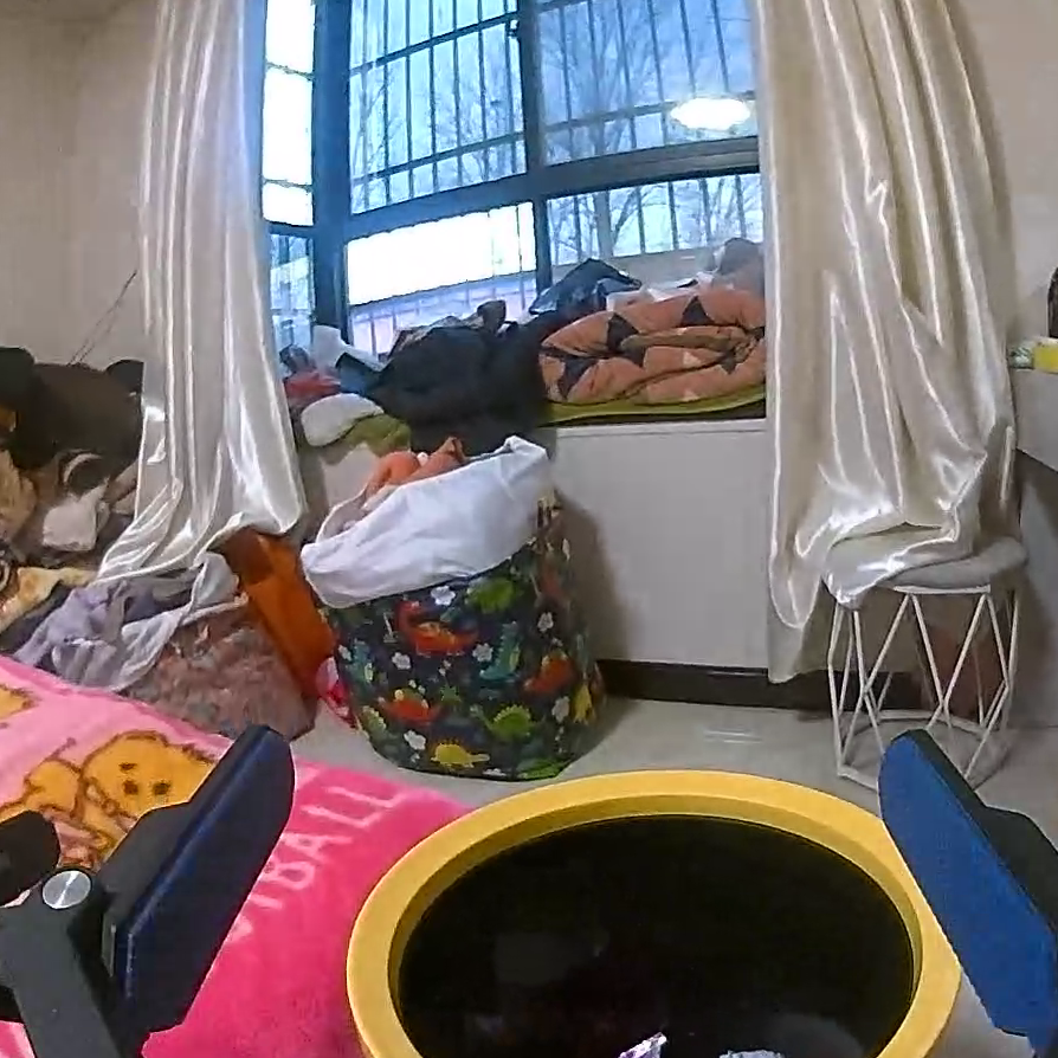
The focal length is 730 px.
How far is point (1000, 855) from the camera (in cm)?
8.0
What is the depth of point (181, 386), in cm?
168.1
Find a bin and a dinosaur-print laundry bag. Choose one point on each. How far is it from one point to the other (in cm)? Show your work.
Bin: at (707, 909), depth: about 39.0 cm
Dinosaur-print laundry bag: at (470, 675), depth: about 128.5 cm
Offset in the image plane: about 28.4 cm
Depth offset = 128.5 - 39.0 = 89.5 cm
Distance = sqrt(offset in the image plane^2 + depth offset^2) = sqrt(28.4^2 + 89.5^2) = 93.9 cm
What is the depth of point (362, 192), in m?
2.552
